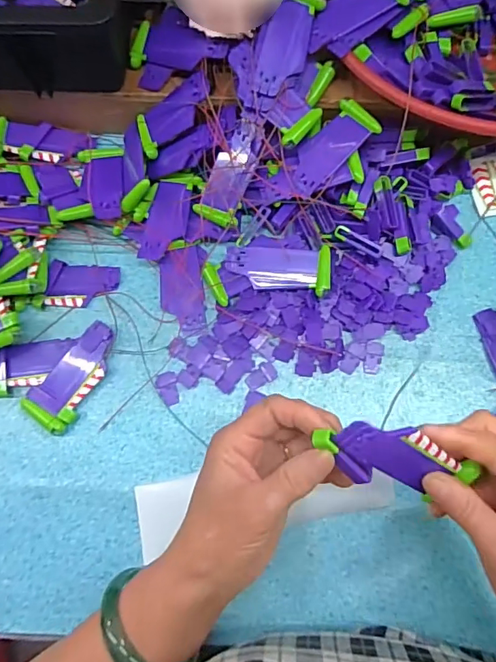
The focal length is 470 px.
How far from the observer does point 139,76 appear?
1.327 ft

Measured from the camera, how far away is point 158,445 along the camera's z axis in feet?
1.302

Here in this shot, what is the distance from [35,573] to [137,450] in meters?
0.111

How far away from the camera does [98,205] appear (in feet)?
1.347

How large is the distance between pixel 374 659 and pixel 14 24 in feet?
1.574

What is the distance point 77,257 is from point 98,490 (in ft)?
0.649

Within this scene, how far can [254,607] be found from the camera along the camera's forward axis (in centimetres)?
37.0

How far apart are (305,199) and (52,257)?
231 millimetres

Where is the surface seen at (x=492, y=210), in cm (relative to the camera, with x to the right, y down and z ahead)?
(22.9, -11.4, 42.1)

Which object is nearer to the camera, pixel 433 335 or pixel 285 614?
pixel 285 614

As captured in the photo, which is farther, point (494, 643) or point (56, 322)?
point (56, 322)

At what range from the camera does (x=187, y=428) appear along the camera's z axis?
0.399m

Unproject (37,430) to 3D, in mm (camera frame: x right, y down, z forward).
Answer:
(-169, 77, 403)

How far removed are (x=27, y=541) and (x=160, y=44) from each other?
0.420 m

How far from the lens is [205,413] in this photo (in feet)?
1.313

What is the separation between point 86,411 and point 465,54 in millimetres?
437

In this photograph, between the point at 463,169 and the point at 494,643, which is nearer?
the point at 494,643

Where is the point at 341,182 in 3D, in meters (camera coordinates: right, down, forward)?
(0.082, -0.130, 0.396)

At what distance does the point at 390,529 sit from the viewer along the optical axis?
14.69 inches

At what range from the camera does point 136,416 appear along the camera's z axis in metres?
0.402

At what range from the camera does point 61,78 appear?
1.260 feet
